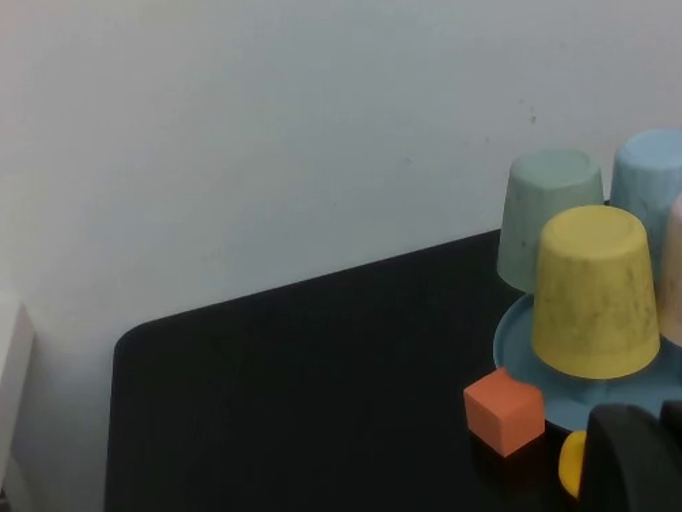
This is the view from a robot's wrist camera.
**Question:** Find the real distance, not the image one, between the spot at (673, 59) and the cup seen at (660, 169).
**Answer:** about 11.9 inches

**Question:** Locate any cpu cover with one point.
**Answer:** not found

